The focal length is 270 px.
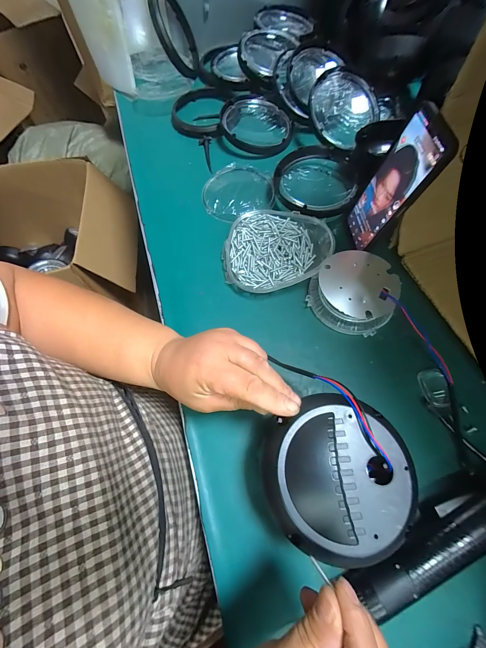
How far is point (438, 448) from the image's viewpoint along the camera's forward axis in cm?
29.8

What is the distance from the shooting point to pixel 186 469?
0.324 meters

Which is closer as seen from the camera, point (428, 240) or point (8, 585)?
point (8, 585)

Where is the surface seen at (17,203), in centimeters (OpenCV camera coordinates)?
(-84.6, -45.3, 100.7)

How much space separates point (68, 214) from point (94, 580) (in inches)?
47.92

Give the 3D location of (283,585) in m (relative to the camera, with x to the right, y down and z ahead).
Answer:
(0.039, 0.248, 0.255)

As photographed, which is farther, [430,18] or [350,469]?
[430,18]

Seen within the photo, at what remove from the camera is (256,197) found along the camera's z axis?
0.436m

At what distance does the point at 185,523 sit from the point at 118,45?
84.1cm

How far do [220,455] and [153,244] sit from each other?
0.753m

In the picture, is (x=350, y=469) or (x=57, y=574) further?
(x=350, y=469)

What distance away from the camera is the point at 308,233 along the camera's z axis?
0.402m

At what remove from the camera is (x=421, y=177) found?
28.2 cm

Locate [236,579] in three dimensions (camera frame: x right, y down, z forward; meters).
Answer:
(-0.006, 0.247, 0.260)

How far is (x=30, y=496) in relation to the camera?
0.177 metres

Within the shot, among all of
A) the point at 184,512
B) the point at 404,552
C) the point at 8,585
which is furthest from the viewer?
the point at 184,512

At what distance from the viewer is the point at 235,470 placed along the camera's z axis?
304 mm

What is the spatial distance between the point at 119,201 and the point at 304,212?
88.5 cm

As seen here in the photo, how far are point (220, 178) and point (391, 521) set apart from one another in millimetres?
522

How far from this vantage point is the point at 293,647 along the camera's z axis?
0.157 metres

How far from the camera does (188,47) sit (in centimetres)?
62.6

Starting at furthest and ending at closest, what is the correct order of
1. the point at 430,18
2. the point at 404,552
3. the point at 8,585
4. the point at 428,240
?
the point at 430,18 → the point at 428,240 → the point at 404,552 → the point at 8,585

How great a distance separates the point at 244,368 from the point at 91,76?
140.3 centimetres
